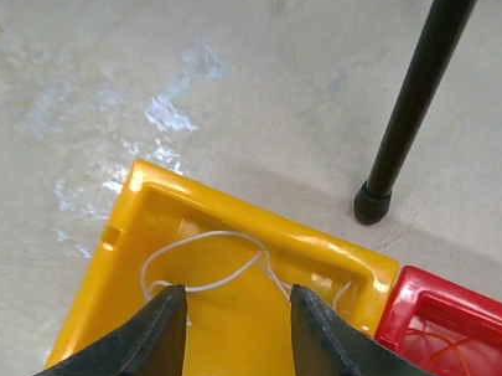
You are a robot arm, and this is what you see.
Input: As seen in the frame, on which horizontal side of the red plastic bin at pixel (x=434, y=314) are the fingertips?
Output: Left.
Input: Is 1 cm of forward travel too little to carry the fingertips to the point where they line up with the red plastic bin at pixel (x=434, y=314)? Return a boolean.
Output: True
